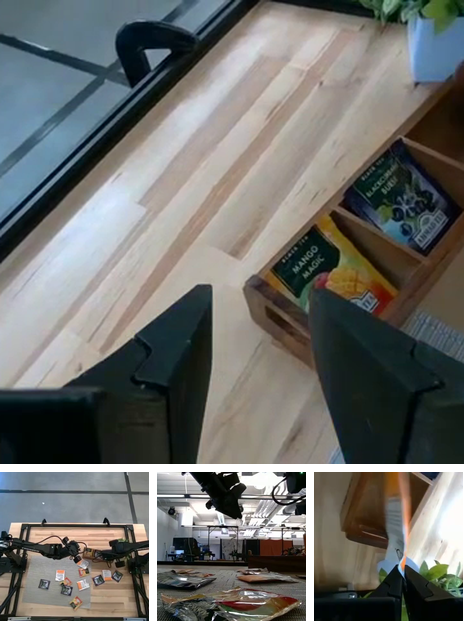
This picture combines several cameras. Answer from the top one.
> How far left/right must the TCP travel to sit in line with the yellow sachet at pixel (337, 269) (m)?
right by 0.056 m
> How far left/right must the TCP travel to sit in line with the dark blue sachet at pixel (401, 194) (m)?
right by 0.106 m
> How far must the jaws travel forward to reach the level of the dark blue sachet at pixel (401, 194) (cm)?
18.3 cm
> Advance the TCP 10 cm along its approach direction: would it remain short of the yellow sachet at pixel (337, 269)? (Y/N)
Y
